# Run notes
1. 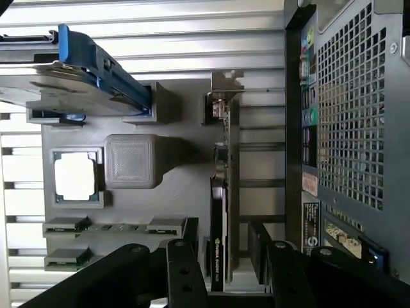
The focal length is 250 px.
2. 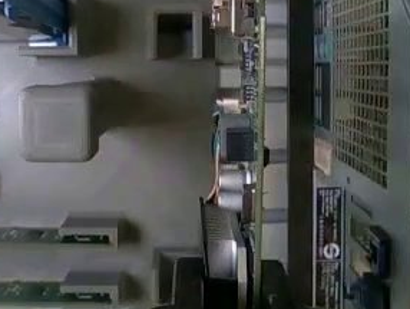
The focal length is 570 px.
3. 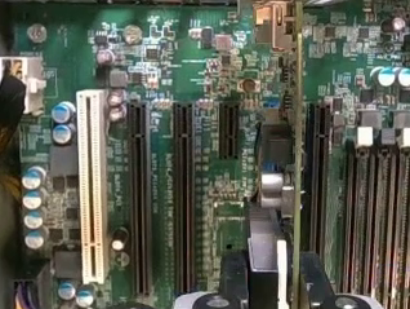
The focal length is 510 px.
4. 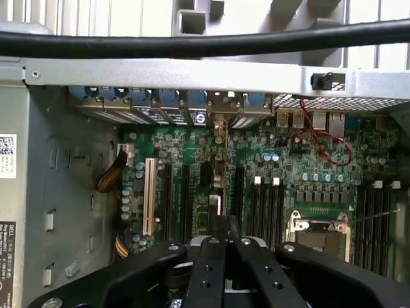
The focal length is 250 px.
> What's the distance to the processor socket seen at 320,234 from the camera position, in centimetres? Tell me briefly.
I'd estimate 29.1 cm.
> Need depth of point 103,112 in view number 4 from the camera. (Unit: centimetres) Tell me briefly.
Its depth is about 20.4 cm.
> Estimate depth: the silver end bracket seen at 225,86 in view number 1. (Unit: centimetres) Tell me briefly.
About 14.5 cm.
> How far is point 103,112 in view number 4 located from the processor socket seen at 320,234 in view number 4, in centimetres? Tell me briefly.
Around 26.6 cm.
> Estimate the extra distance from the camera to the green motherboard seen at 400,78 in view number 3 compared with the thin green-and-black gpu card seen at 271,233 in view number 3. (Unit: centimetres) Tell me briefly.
Depth difference is 7.3 cm.
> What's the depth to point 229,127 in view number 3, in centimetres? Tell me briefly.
Its depth is about 23.0 cm.
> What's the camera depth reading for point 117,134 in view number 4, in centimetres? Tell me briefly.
I'd estimate 29.2 cm.
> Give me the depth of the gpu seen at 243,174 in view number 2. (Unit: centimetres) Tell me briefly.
15.1 cm, roughly.
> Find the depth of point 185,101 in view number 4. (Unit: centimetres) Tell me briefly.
18.3 cm from the camera.
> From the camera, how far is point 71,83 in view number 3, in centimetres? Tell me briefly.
Point 71,83 in view number 3 sits about 23.0 cm away.
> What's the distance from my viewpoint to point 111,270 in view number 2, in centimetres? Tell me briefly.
About 36.7 cm from the camera.
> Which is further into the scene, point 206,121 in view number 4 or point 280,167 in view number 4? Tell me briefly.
I think point 280,167 in view number 4.
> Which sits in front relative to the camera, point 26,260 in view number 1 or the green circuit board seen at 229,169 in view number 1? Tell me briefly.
Going with the green circuit board seen at 229,169 in view number 1.
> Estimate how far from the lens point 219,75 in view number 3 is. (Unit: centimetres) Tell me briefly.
That's 23.1 cm.
